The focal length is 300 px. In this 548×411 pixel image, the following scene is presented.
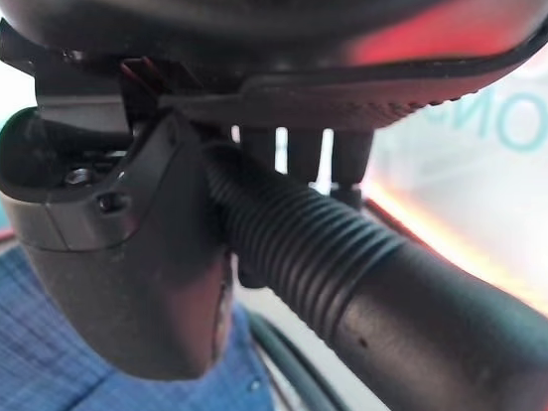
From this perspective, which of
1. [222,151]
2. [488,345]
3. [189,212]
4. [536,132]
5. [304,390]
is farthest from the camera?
[536,132]

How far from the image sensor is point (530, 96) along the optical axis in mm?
538

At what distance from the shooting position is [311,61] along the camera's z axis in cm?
5.3

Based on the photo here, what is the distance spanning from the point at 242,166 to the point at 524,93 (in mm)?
658

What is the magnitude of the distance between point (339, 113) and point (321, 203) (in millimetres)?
23

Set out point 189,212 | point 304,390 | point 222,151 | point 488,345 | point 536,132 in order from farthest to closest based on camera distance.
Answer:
point 536,132
point 304,390
point 222,151
point 189,212
point 488,345

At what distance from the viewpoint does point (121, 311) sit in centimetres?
6.8

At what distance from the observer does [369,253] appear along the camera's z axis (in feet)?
0.220

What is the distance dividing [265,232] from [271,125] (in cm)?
3.3

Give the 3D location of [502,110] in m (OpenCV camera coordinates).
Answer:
(0.435, -0.179, 0.595)

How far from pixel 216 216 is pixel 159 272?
27mm

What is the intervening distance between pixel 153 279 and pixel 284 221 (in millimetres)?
34

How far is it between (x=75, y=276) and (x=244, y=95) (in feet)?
0.170

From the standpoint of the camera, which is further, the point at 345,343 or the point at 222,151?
the point at 222,151

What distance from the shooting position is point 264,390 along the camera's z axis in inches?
12.78

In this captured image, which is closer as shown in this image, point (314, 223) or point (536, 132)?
point (314, 223)

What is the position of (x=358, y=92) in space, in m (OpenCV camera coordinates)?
(0.017, -0.023, 0.063)

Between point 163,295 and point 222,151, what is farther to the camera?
point 222,151

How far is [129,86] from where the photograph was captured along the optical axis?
62 millimetres

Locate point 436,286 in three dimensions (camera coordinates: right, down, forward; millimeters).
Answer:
(33, 16, 60)

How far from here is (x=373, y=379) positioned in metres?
0.060

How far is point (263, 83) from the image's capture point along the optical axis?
0.194 feet

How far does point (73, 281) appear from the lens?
0.061 meters
